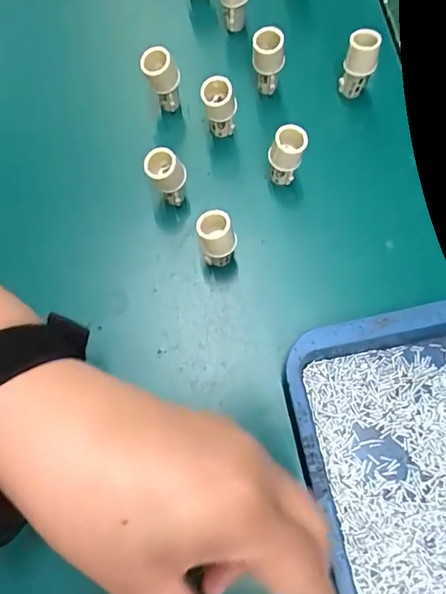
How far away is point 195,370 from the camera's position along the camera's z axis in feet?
0.891

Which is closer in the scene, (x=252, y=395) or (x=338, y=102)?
(x=252, y=395)

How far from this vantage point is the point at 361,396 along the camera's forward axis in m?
0.263

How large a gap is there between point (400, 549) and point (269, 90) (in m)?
0.284

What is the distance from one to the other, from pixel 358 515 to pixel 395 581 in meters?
0.033

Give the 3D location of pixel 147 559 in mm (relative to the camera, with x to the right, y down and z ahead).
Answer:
(-26, 92, 164)

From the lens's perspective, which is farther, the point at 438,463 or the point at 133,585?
the point at 438,463

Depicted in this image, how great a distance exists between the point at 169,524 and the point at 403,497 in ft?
0.485

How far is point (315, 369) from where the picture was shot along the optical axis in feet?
0.867

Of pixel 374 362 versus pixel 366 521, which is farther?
pixel 374 362

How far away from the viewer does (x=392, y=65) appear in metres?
0.328

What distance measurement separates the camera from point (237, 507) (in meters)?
0.161

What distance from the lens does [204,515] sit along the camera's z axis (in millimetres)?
159

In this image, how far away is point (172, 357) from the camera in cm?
27.6

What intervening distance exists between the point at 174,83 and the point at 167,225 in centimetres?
8.9

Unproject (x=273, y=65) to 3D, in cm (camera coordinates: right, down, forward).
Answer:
(3.1, -14.4, 29.4)

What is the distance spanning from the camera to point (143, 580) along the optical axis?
0.552 ft

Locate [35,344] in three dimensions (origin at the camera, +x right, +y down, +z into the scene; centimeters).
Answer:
(-8.0, 2.0, 20.1)

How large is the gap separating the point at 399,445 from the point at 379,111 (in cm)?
22.5

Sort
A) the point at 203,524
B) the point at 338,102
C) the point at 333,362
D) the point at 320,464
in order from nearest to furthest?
1. the point at 203,524
2. the point at 320,464
3. the point at 333,362
4. the point at 338,102

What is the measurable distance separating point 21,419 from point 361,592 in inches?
7.25

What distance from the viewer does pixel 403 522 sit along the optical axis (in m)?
0.244

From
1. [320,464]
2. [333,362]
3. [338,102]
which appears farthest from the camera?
[338,102]
